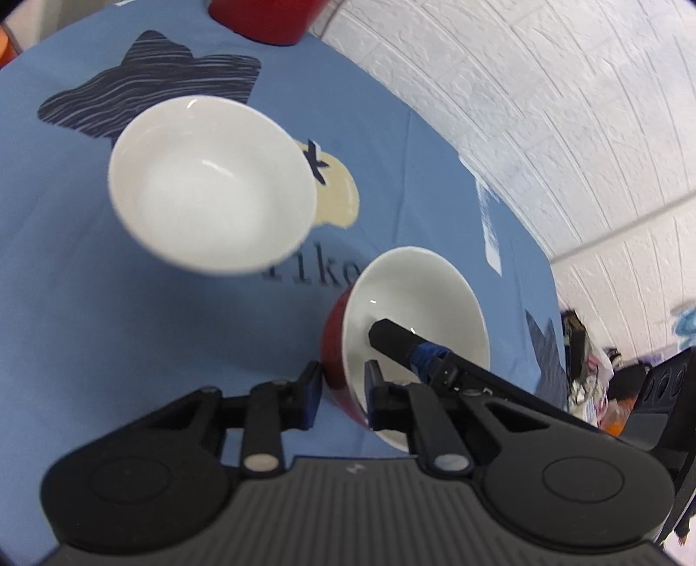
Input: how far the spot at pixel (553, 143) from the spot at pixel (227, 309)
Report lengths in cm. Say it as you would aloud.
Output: fifty-five centimetres
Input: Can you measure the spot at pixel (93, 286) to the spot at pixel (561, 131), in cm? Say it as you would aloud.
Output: sixty-two centimetres
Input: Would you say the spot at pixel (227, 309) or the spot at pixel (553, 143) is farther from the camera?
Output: the spot at pixel (553, 143)
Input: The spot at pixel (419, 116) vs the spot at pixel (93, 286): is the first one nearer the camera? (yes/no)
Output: no
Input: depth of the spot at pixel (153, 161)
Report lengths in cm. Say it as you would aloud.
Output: fourteen centimetres
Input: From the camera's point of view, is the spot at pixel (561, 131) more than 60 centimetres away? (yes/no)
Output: no
